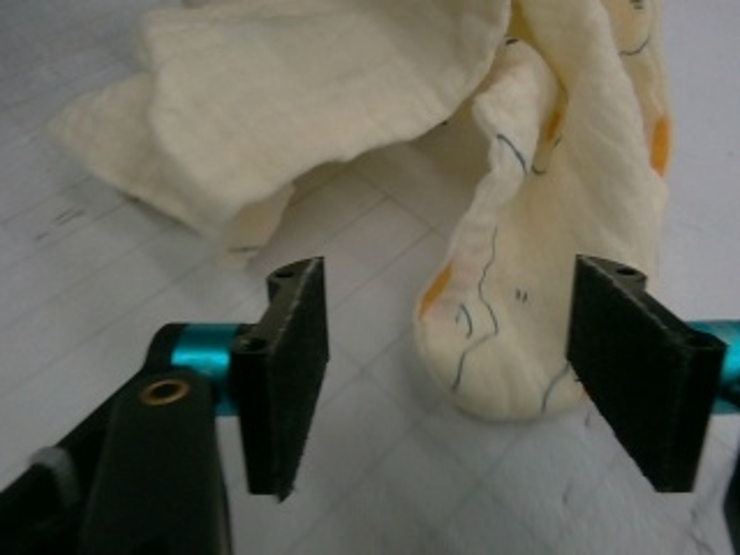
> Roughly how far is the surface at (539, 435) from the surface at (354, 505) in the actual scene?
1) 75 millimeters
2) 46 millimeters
2) 46 millimeters
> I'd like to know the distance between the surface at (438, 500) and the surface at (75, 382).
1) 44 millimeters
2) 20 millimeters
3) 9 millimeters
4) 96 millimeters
4) 96 millimeters
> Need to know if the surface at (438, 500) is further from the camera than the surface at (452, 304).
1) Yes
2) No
2) No
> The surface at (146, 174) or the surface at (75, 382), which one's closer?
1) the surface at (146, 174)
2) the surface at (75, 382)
2) the surface at (75, 382)
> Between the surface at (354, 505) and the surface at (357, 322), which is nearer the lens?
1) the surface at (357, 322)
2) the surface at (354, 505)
2) the surface at (354, 505)
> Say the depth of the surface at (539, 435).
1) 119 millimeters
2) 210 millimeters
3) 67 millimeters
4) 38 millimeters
1) 119 millimeters
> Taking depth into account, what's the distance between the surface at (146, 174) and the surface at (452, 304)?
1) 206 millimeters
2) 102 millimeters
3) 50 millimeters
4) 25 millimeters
2) 102 millimeters
